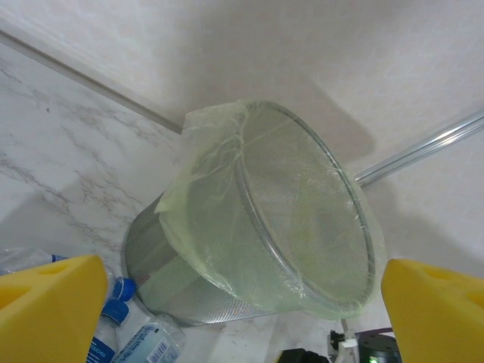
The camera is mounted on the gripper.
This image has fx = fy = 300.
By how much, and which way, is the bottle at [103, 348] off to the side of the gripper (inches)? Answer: Left: 6.1 inches
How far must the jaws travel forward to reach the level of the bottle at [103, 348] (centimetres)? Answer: 12.0 centimetres
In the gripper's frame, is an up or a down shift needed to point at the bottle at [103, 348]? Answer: Down
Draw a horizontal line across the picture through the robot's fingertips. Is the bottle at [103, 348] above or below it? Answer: Below
